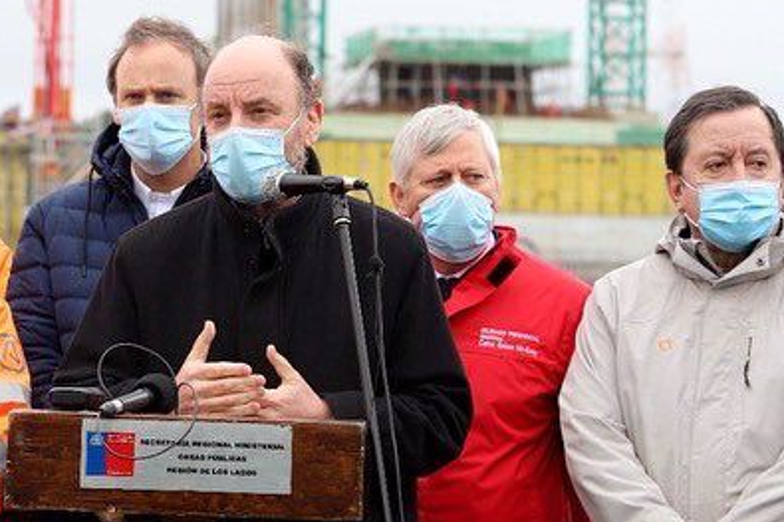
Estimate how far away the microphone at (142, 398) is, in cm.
429.3
